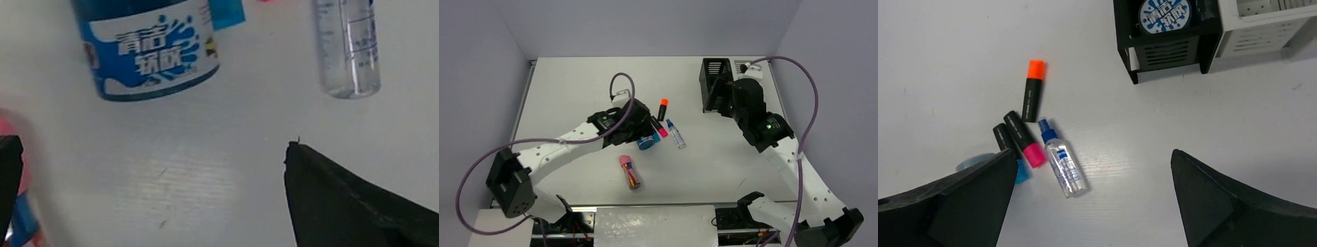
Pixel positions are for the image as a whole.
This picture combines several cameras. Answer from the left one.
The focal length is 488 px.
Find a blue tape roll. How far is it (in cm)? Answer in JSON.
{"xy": [141, 33], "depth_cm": 20.8}
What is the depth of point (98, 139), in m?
0.279
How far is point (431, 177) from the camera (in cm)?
35.6
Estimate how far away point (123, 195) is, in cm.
29.2
